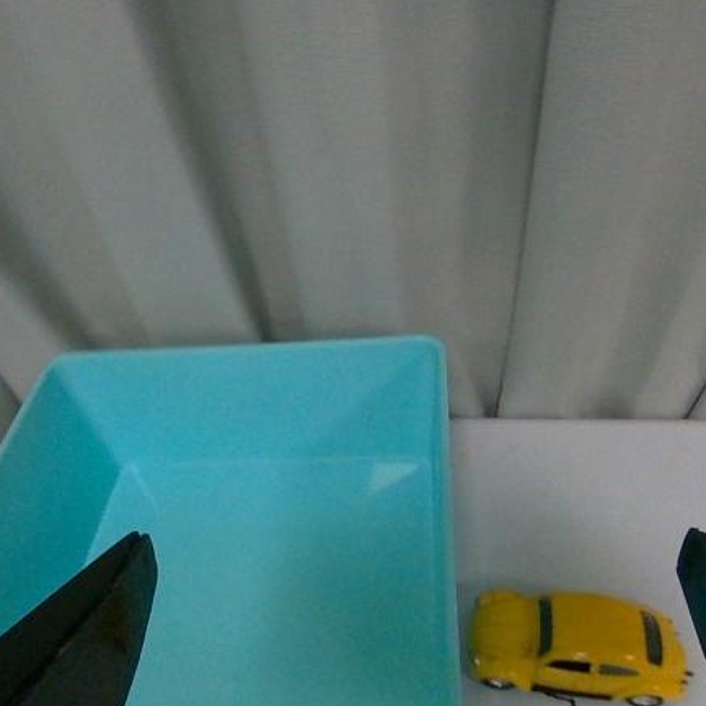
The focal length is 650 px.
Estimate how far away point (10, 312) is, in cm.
39.7
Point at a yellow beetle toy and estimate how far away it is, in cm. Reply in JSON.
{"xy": [574, 649], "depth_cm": 30.2}
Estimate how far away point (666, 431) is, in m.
0.429
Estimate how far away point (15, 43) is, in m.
0.276
